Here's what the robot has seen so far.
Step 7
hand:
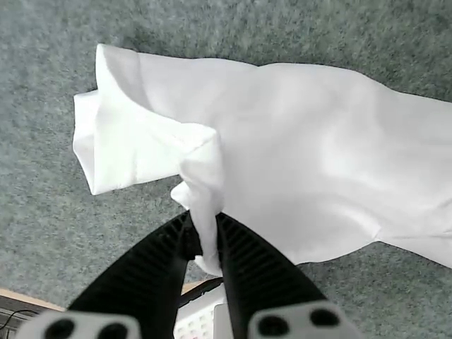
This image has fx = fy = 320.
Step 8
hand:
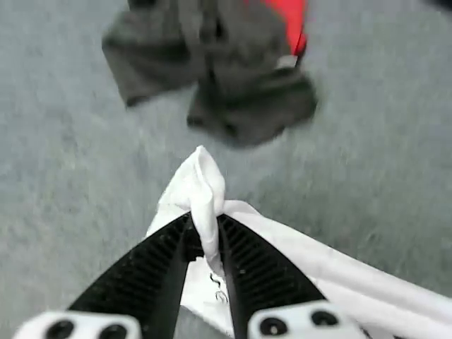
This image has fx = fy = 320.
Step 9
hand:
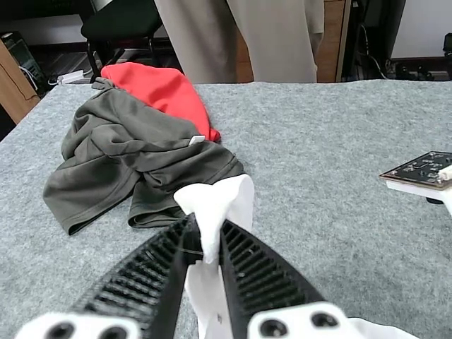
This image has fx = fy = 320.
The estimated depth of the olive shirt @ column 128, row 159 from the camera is 13.1 inches.
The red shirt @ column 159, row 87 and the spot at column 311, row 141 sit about 9.0 inches from each other.
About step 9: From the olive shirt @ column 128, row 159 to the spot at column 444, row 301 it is 12.1 inches.
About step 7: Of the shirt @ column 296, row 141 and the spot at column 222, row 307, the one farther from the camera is the spot at column 222, row 307.
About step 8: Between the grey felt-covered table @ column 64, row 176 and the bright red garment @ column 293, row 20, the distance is 11.9 inches.
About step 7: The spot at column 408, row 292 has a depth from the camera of 10.1 inches.
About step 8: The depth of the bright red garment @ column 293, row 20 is 14.0 inches.
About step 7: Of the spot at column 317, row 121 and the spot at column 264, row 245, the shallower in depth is the spot at column 264, row 245.
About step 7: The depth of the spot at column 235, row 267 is 4.0 inches.
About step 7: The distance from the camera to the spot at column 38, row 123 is 7.6 inches.
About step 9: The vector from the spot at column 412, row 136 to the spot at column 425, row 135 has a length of 0.6 inches.
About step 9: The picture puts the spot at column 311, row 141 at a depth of 15.7 inches.
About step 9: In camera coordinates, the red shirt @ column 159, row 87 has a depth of 18.3 inches.
